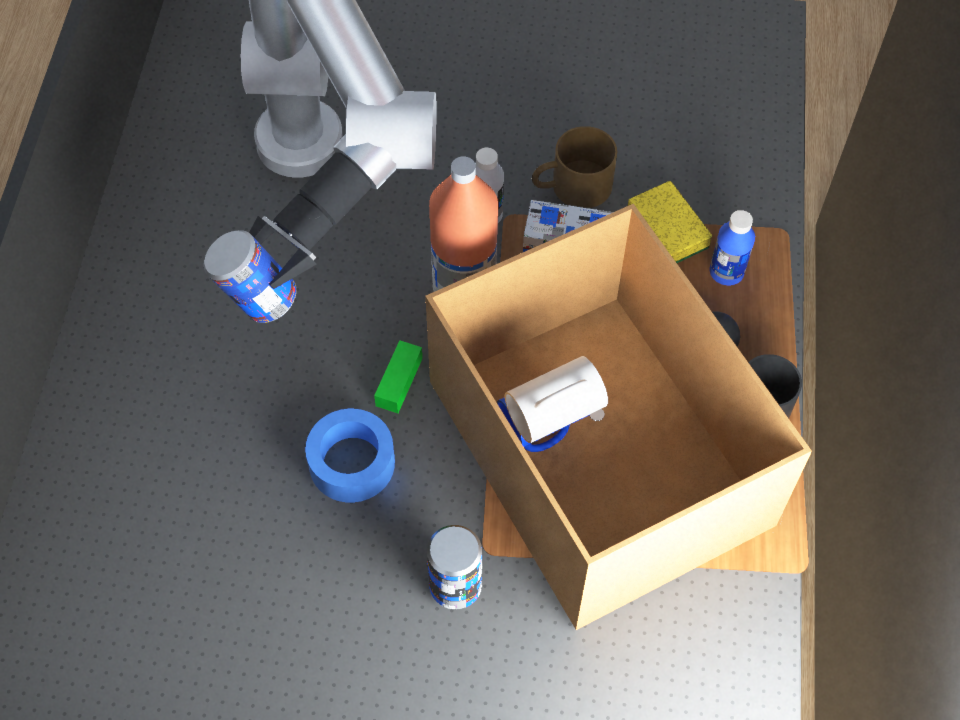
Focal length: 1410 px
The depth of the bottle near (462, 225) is 1.77 m.
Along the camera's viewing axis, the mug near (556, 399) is 1.70 m out.
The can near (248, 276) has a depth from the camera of 1.74 m.
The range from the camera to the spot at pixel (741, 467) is 1.84 m.
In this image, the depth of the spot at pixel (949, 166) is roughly 1.85 m.
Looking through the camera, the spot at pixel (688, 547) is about 1.71 m away.
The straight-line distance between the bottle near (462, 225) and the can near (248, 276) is 0.27 m.
